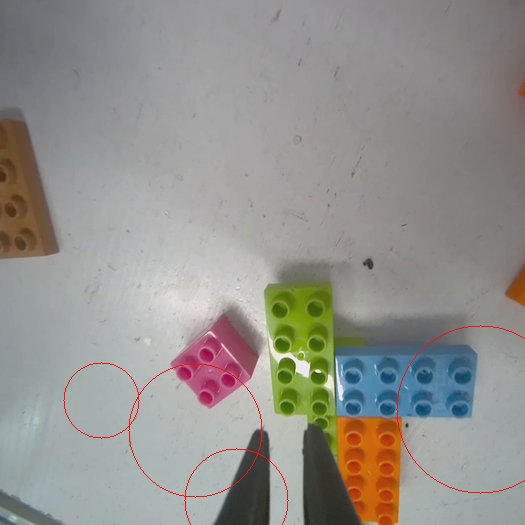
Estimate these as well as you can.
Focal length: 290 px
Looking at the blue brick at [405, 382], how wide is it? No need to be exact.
33mm
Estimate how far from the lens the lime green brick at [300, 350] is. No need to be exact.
144mm
